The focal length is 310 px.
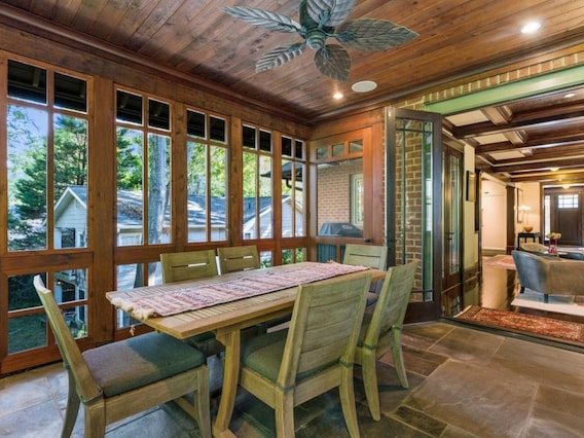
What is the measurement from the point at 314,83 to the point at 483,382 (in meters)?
3.25

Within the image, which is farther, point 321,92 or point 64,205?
point 321,92

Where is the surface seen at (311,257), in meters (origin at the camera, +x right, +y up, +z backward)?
(0.30, -0.60, -4.72)

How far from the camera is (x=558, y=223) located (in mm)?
11399

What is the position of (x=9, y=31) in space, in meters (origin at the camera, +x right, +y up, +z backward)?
(-2.13, 1.42, -2.36)

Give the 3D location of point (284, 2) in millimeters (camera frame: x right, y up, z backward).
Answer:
(-53, 1524, -2158)

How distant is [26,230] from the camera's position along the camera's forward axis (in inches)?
97.9

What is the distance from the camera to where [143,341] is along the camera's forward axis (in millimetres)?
1796

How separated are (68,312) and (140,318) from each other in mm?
1738

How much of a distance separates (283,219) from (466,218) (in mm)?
3611

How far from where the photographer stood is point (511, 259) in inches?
339

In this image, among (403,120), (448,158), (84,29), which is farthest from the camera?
(448,158)

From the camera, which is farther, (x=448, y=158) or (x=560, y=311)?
(x=448, y=158)

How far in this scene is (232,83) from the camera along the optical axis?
3.54m

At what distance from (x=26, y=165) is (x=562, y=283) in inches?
249

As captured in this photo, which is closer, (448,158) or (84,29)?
(84,29)

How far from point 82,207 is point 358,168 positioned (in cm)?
321

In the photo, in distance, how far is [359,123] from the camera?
13.6 feet

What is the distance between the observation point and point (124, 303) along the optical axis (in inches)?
64.0

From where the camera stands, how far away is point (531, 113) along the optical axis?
14.3 feet

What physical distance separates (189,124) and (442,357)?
3461 mm

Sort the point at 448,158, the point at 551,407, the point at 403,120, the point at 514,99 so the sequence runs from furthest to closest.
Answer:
1. the point at 448,158
2. the point at 403,120
3. the point at 514,99
4. the point at 551,407

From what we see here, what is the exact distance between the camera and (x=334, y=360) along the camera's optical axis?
164 cm
